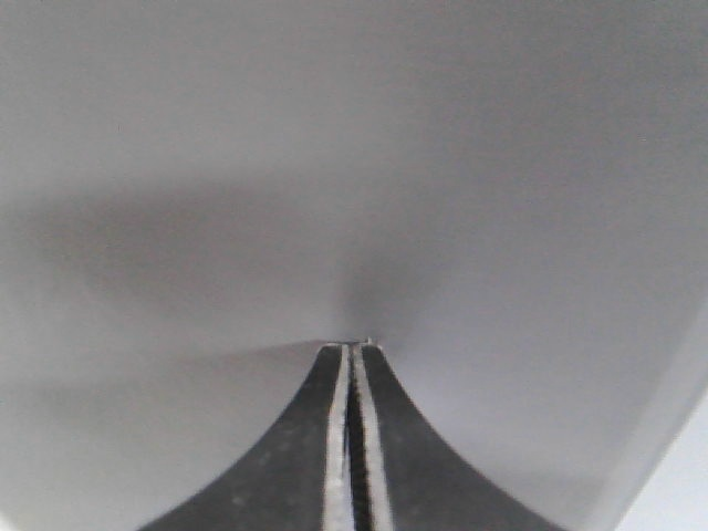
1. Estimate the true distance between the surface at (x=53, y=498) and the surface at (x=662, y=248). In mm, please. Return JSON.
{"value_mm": 160}
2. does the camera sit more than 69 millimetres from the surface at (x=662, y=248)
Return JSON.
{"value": true}
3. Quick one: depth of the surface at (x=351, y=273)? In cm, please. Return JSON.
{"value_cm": 11.1}
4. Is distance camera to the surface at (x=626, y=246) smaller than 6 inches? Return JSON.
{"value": true}
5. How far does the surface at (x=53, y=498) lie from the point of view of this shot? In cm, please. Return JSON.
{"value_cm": 14.8}
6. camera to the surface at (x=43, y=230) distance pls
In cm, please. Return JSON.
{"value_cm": 10.9}
